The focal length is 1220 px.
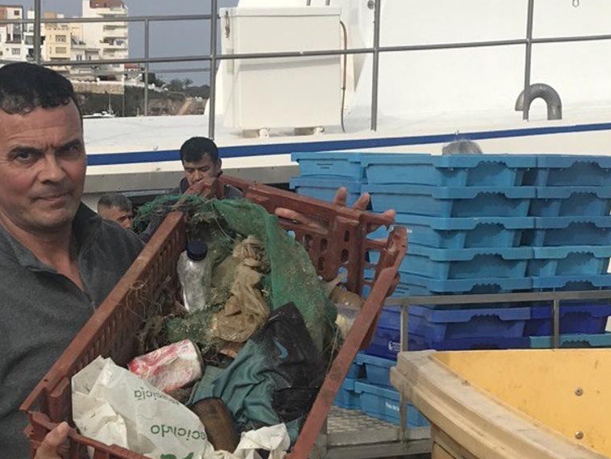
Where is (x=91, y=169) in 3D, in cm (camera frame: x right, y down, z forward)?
(-114, -32, 645)

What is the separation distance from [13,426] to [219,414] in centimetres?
39

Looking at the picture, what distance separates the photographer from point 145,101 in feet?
30.9

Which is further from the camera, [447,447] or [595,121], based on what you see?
[595,121]

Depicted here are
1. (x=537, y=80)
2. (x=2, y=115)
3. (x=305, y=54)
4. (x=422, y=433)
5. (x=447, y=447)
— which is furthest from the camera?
(x=537, y=80)

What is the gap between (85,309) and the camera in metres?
2.44

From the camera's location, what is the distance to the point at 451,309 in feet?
17.5

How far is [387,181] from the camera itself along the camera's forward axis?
556cm

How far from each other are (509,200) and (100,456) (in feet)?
11.9

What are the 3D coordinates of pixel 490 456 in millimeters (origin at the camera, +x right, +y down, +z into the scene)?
(373, 458, 2465)

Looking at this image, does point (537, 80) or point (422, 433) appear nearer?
point (422, 433)

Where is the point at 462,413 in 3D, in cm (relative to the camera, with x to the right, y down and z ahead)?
(35, 41, 269)

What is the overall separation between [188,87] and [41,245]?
23.1 ft

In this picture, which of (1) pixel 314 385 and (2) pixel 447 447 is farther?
(2) pixel 447 447

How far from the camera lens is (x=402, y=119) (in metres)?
7.80

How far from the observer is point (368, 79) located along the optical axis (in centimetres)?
811

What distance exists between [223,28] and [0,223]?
4.67 m

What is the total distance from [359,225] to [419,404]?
1.60ft

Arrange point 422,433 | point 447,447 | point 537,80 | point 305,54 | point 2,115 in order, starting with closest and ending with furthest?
point 2,115 < point 447,447 < point 422,433 < point 305,54 < point 537,80

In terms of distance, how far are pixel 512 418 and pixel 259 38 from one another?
4.54 m

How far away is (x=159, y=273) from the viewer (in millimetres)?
2688

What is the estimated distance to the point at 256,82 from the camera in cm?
684

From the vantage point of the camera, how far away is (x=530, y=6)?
6966 mm
